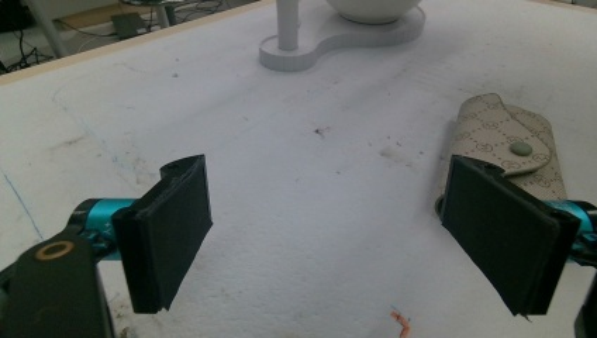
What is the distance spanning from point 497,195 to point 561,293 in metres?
0.113

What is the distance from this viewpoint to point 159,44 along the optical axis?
339 millimetres

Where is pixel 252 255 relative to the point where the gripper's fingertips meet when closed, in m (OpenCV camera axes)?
(-0.033, 0.036, 0.041)

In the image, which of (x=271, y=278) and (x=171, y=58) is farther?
(x=171, y=58)

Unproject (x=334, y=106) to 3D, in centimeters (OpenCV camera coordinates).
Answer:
(3.0, -5.2, 25.3)

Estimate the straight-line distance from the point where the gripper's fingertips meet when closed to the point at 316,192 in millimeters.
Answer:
72

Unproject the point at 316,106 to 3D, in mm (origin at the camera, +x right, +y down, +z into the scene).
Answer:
(14, -52, 253)

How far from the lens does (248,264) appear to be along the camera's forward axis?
15.1 cm

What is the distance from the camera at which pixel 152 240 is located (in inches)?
2.60

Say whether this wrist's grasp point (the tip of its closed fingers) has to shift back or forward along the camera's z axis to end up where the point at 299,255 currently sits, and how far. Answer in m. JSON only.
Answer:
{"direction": "forward", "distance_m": 0.041}

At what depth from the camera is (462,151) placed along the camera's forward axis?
0.580 feet

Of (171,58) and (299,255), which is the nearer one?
(299,255)

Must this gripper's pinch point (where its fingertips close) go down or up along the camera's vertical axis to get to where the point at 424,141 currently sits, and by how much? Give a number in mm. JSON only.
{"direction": "up", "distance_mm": 28}

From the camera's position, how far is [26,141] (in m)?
0.215

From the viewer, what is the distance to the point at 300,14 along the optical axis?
1.231 ft

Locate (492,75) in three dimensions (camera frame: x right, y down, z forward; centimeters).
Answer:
(19.1, -9.3, 30.0)

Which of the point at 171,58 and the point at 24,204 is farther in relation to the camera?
the point at 171,58

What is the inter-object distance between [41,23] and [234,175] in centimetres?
168.1

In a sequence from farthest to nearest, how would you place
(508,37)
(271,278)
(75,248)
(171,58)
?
(508,37) > (171,58) > (271,278) > (75,248)

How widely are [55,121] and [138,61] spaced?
108 millimetres

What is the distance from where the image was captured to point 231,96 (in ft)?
0.857

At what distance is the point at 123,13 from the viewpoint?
202.9cm

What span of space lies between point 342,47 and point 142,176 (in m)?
0.249

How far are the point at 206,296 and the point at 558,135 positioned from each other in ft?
0.886

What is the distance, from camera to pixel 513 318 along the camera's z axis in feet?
0.440

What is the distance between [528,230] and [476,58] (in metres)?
0.325

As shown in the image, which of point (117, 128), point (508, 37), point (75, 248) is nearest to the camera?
point (75, 248)
